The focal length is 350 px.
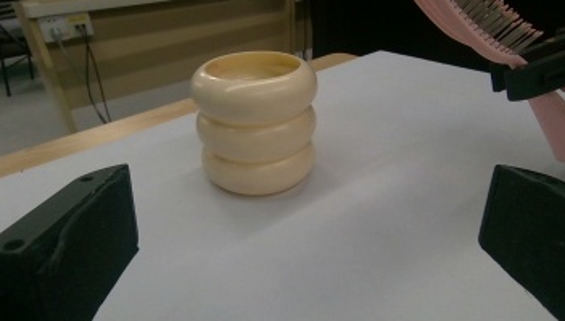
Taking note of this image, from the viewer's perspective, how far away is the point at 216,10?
5.348ft

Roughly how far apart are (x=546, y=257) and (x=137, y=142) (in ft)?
1.26

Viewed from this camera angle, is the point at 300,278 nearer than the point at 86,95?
Yes

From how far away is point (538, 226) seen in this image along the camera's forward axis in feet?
0.26

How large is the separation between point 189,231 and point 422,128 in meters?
0.28

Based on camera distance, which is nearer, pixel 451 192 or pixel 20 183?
pixel 451 192

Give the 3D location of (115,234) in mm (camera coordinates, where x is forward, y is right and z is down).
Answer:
(79, -39, 17)

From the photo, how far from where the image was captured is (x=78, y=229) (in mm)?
66

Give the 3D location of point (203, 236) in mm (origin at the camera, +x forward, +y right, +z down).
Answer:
(259, -59, 57)

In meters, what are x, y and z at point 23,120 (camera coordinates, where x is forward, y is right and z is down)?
(2.196, -1.680, -0.260)

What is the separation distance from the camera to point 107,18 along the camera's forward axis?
53.60 inches

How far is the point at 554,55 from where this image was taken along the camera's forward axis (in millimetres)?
241

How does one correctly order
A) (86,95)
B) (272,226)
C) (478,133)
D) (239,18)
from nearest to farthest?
(272,226), (478,133), (86,95), (239,18)

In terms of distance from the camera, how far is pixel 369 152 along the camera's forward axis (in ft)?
1.17

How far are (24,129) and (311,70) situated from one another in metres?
2.40

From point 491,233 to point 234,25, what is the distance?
178.5 centimetres

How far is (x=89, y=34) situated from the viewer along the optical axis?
1345 mm

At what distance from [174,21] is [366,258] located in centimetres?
155.2

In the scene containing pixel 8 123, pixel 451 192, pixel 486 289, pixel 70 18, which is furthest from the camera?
pixel 8 123

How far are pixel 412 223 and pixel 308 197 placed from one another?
84mm

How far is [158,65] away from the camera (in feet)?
5.12

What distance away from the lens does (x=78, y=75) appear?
54.05 inches

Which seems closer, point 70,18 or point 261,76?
point 261,76
